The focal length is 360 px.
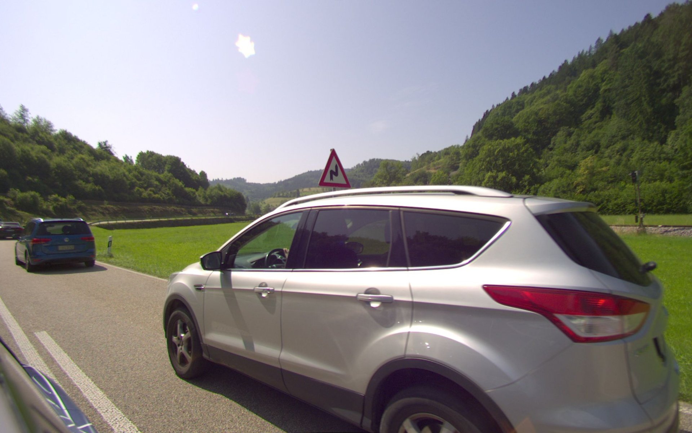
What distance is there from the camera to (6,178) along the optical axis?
262 feet

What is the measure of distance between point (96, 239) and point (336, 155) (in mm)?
8299

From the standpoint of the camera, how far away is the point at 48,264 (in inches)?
382

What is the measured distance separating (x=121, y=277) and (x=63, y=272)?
2825 millimetres

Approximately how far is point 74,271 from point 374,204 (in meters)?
12.4

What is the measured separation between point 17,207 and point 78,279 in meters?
86.6

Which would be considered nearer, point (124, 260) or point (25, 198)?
point (124, 260)

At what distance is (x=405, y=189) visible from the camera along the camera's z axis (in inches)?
84.4

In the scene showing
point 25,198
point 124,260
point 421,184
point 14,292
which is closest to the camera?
point 421,184

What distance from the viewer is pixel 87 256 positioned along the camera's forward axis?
10.5 metres

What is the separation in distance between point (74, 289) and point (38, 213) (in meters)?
91.1

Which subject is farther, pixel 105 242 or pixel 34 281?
pixel 105 242

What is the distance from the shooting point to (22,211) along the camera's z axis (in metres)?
73.7

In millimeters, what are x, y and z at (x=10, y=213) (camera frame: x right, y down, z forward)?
(-61044, -413, 66589)

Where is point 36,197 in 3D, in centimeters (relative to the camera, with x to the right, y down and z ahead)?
(-6509, -367, 7702)

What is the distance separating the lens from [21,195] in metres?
73.4

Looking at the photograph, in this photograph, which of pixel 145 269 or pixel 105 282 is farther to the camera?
pixel 145 269

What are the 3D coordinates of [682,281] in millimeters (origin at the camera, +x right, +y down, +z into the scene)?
(1152, 218, 1211)

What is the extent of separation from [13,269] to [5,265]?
2059 millimetres

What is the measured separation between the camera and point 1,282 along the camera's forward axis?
9.39 metres

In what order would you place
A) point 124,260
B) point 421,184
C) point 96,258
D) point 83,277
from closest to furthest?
point 421,184 < point 83,277 < point 96,258 < point 124,260

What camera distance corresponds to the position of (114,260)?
46.7 feet

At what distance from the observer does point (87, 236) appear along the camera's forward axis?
10.6m
